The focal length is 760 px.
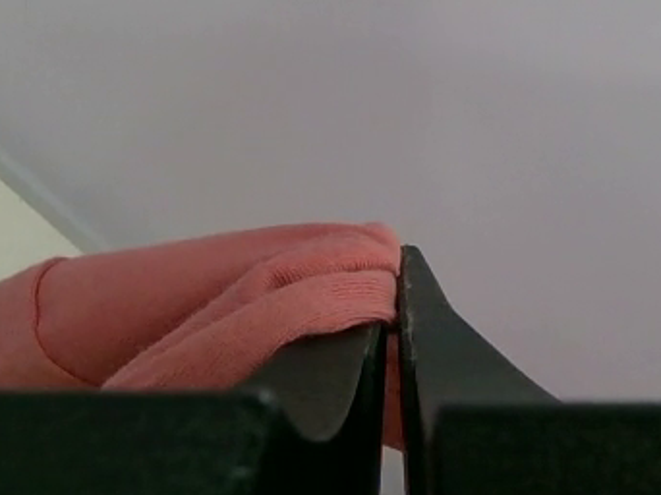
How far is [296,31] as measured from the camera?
23.17 inches

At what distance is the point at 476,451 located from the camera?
32 millimetres

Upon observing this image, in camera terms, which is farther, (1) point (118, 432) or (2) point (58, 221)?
(2) point (58, 221)

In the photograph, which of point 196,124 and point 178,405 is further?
point 196,124

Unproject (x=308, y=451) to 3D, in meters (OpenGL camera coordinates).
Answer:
(-0.001, -0.011, -0.044)

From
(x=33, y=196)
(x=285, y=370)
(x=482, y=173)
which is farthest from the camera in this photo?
(x=33, y=196)

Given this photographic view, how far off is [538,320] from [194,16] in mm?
397

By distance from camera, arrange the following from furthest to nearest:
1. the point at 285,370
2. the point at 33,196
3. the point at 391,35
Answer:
the point at 33,196, the point at 391,35, the point at 285,370

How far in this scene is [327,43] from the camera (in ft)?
1.92

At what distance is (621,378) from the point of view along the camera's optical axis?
693 mm

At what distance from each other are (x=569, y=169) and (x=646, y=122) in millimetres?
71

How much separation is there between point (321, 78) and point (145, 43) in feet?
0.51

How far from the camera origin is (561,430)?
1.28 inches

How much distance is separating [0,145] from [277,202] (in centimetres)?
27.6

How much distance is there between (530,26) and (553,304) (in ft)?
0.84

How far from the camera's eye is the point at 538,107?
56.7 centimetres

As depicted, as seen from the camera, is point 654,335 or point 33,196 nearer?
point 654,335

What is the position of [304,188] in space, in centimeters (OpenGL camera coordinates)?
(-2.2, 5.3, -67.1)

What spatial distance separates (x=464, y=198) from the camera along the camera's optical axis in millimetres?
632

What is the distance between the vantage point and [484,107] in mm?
579

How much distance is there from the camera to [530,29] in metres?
0.54

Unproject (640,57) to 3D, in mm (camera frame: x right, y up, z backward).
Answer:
(227, 138, -524)

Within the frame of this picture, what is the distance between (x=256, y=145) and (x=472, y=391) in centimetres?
59.6
